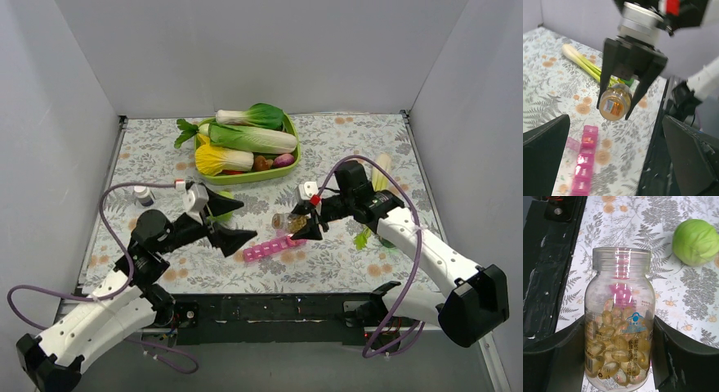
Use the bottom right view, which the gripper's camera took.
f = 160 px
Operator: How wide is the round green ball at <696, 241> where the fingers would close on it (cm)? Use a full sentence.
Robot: For the round green ball at <696, 241>, the width is 9.3 cm.
